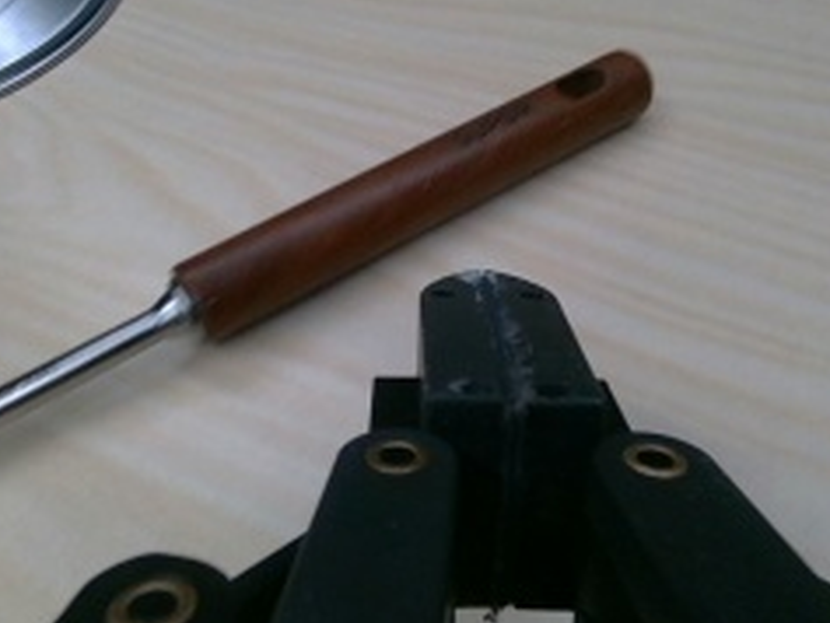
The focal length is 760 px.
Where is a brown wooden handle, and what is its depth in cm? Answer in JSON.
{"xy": [278, 260], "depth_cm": 15.5}
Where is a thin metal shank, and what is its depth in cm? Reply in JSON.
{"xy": [166, 320], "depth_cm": 15.1}
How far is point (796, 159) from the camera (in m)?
0.19
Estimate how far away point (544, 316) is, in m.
0.09
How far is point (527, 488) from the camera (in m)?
0.07
